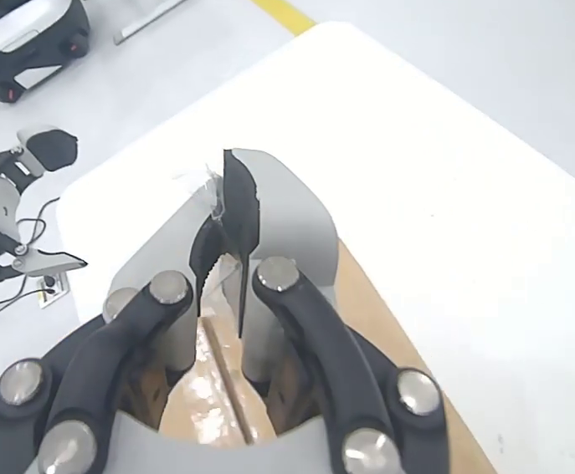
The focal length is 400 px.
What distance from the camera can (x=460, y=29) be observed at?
4.329ft

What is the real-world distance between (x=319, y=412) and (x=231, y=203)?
0.062 m

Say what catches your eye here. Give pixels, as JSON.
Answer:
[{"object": "clear tape strip", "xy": [213, 187]}]

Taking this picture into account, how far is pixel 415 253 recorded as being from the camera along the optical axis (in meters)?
0.462

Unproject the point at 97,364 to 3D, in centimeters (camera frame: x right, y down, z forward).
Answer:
(-3.4, 2.3, 7.0)

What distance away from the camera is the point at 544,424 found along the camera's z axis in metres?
0.376

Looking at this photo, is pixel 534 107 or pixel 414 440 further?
pixel 534 107

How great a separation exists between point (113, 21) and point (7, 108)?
69.8cm

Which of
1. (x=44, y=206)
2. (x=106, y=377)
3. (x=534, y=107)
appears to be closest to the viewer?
(x=106, y=377)

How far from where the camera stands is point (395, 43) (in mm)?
1354

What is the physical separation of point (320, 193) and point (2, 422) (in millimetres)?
474

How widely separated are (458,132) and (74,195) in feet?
1.904

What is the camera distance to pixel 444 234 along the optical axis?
18.22 inches

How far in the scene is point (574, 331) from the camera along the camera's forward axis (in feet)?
1.301

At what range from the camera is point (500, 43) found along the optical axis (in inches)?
49.82

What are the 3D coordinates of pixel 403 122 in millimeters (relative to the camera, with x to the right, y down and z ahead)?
(148, -150, 531)

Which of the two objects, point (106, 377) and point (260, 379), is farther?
point (260, 379)

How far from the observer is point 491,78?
1.224m
